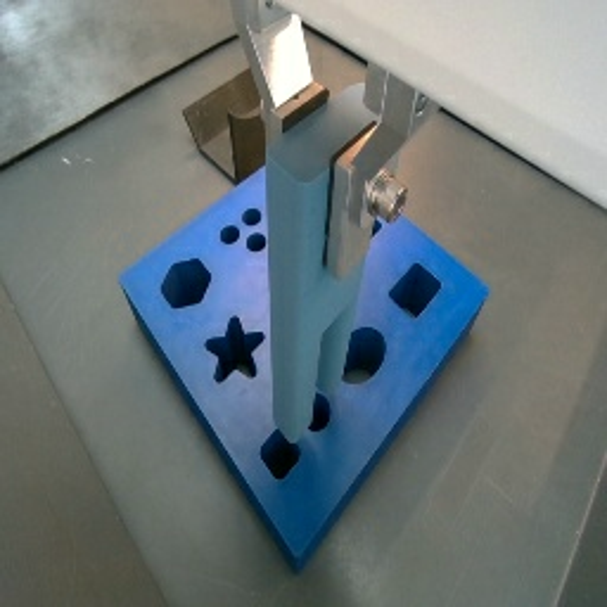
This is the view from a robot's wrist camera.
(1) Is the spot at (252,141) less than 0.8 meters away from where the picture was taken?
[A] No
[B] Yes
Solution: B
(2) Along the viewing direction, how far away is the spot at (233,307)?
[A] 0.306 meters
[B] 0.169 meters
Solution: A
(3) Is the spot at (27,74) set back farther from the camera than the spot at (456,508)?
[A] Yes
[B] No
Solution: A
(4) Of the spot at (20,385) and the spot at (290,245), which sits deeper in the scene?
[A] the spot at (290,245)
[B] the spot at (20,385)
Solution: B
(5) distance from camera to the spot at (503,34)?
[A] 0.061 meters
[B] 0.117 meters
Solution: A
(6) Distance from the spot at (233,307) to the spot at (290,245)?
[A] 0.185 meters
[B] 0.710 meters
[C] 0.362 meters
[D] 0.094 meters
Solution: A
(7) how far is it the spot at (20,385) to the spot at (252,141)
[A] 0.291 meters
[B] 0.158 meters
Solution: A
